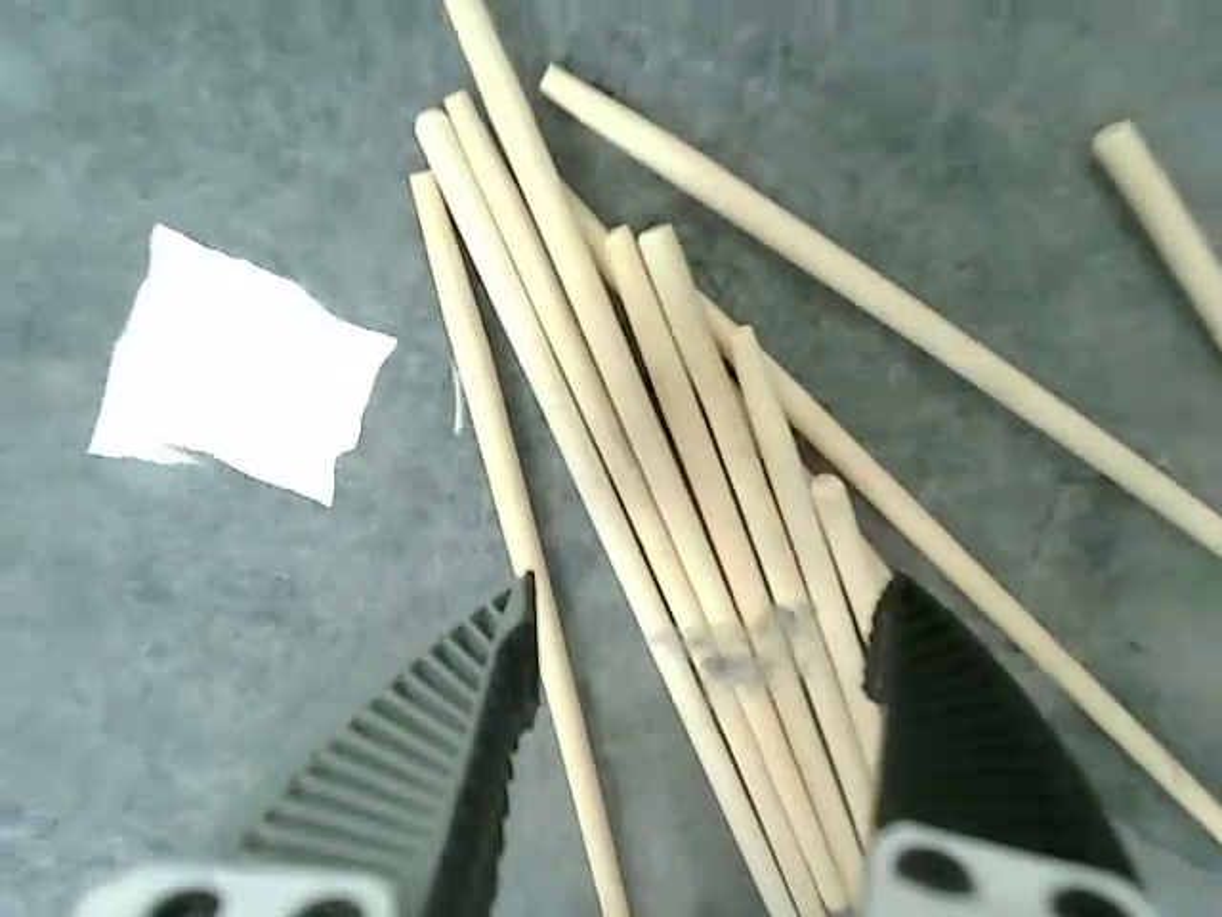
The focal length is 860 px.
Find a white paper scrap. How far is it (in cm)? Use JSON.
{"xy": [239, 365], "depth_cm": 13.2}
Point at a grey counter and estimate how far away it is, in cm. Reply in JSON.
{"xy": [193, 633], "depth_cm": 15.9}
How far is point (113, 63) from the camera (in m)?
0.11
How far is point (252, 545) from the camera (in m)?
0.15
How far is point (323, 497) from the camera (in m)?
0.14
